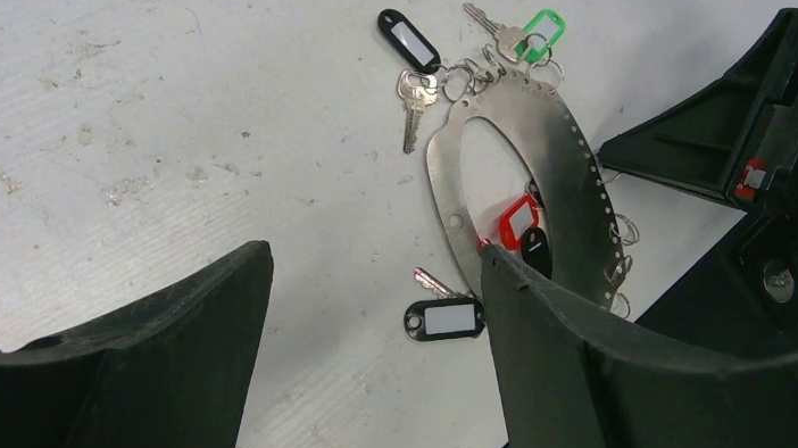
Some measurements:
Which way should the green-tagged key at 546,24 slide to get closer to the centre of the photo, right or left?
left
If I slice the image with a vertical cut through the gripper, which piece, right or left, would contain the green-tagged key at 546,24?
right
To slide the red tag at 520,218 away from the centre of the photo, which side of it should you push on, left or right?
left
